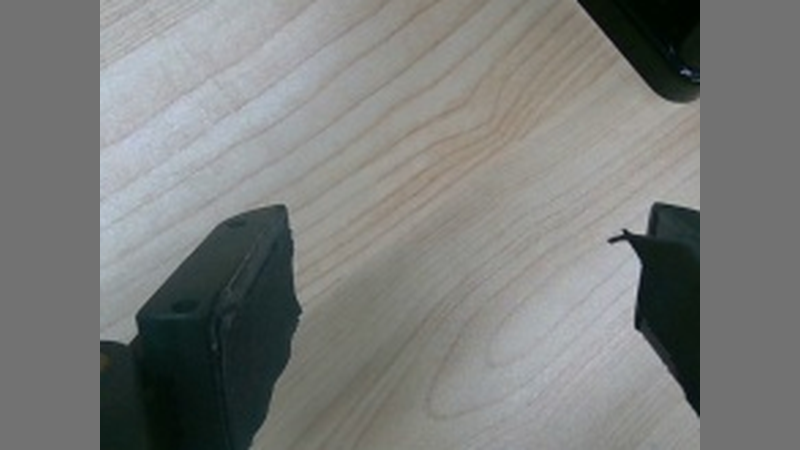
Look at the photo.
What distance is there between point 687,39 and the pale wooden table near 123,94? About 16.3 centimetres.
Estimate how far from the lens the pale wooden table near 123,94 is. About 16.8 centimetres.
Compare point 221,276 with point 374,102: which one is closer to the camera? Point 221,276.
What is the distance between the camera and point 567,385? About 16.5 centimetres.
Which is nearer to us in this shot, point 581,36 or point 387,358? Point 387,358.
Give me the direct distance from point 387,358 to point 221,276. About 8.6 centimetres.
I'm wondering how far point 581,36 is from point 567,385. About 11.0 centimetres.
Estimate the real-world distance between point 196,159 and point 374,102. About 5.3 centimetres.
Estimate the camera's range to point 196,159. About 16.7 centimetres.
